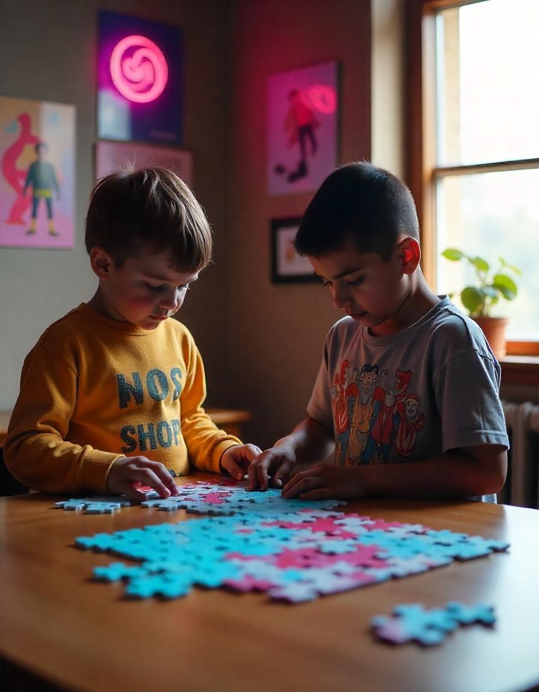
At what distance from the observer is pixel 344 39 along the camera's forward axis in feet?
10.8

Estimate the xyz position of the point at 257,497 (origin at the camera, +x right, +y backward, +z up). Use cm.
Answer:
(-2, -143, -26)

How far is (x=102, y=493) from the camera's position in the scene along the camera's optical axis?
147 centimetres

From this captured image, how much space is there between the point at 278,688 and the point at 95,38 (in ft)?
10.3

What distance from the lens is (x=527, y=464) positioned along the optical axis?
279 cm

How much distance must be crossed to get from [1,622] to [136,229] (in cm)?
97

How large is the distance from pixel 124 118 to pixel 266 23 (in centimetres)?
77

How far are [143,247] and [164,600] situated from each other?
91 cm

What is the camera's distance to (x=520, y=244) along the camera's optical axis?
121 inches

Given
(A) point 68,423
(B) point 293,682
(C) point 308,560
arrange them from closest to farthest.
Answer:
(B) point 293,682, (C) point 308,560, (A) point 68,423

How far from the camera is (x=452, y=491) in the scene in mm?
1448

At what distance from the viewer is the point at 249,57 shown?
3.73 metres

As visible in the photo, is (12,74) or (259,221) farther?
(259,221)

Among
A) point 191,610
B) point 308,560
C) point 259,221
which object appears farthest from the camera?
point 259,221

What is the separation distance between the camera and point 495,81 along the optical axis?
3.13 metres

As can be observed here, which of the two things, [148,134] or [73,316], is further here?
[148,134]

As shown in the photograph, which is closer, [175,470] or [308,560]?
[308,560]

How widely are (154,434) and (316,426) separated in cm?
40

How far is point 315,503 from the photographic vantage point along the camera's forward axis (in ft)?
4.45

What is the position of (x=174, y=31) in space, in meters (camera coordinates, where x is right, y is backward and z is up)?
(-0.41, -3.61, 1.35)

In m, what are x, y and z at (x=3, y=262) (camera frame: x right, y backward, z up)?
(-0.98, -3.11, 0.31)

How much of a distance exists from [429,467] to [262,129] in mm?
2530

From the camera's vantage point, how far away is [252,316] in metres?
3.75
